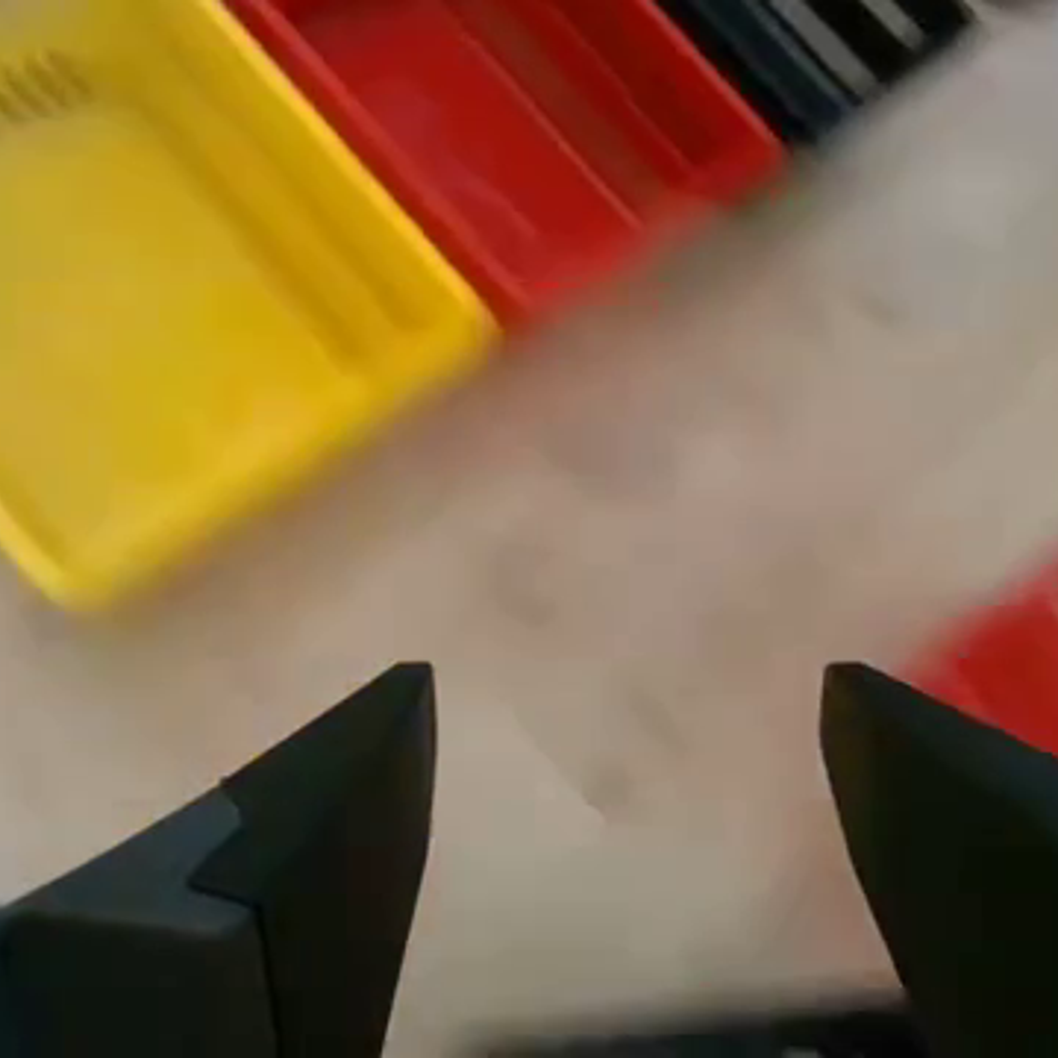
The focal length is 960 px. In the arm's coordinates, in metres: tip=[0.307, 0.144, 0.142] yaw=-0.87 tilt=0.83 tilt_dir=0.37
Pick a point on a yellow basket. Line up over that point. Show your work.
Yellow basket: at (113, 274)
Spot straight below the gripper: (387, 844)
Error right in the picture ≈ -0.086 m
Error up in the picture ≈ 0.138 m
Picture right, in the arm's axes = (cos(yaw), sin(yaw)) = (cos(-0.87), sin(-0.87)) = (0.645, -0.764)
Picture up, in the arm's axes = (-sin(yaw), cos(yaw)) = (0.764, 0.645)
Move = error right × picture right + error up × picture up = -0.086 × (0.645, -0.764) + 0.138 × (0.764, 0.645) = (0.050, 0.155) m
Target = tip + move = (0.307, 0.144) + (0.050, 0.155) = (0.357, 0.299) m
Distance to move = √(0.050² + 0.155²) = 0.163 m
Already lined up (within 0.02 m)? 0.163 ≥ 0.02, so no
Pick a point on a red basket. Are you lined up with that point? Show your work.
Red basket: at (539, 116)
Spot straight below the gripper: (387, 844)
Error right in the picture ≈ 0.031 m
Error up in the picture ≈ 0.233 m
Picture right, in the arm's axes = (cos(yaw), sin(yaw)) = (cos(-0.87), sin(-0.87)) = (0.645, -0.764)
Picture up, in the arm's axes = (-sin(yaw), cos(yaw)) = (0.764, 0.645)
Move = error right × picture right + error up × picture up = 0.031 × (0.645, -0.764) + 0.233 × (0.764, 0.645) = (0.198, 0.127) m
Target = tip + move = (0.307, 0.144) + (0.198, 0.127) = (0.505, 0.271) m
Distance to move = √(0.198² + 0.127²) = 0.235 m
Lined up (within 0.02 m)? 0.235 ≥ 0.02, so no
